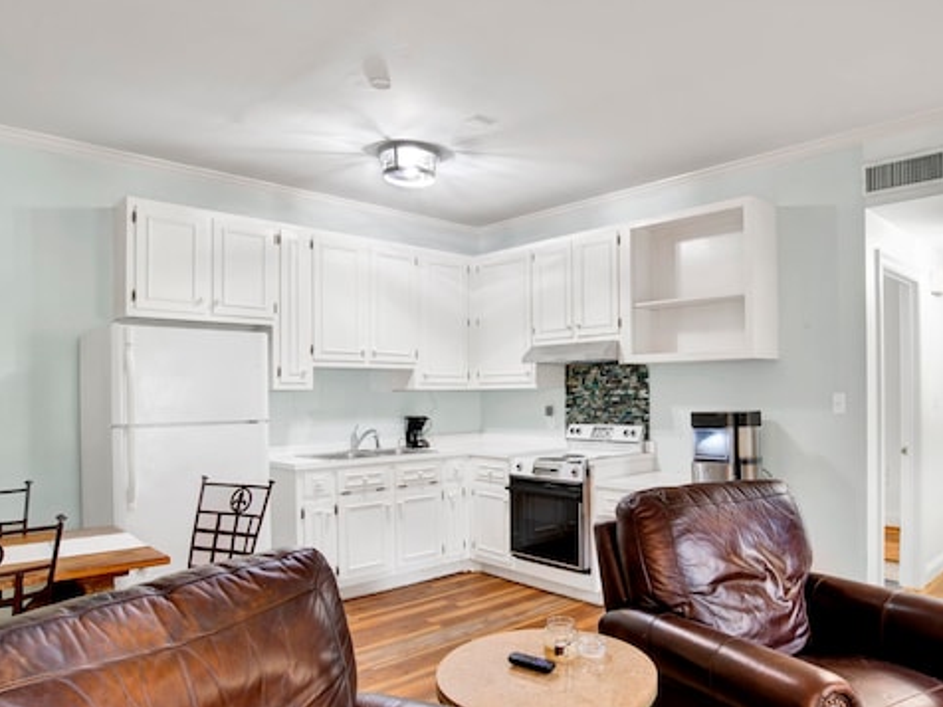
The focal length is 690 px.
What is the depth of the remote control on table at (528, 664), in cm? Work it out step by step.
Opposite edges: (508, 657), (554, 668)
Physical span ~ 12.6 cm
Span in the image = sqrt((554 - 508)**2 + (668 - 657)**2) = 47 px
Distance from the camera = focal length * physical span / span in the image = 690 * 12.6 / 47 = 185.0 cm
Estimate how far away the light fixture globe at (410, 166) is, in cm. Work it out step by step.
Opposite edges: (375, 156), (446, 156)
Physical span ~ 39.8 cm
Span in the image = 446 - 375 = 71 px
Distance from the camera = focal length * physical span / span in the image = 690 * 39.8 / 71 = 386.8 cm
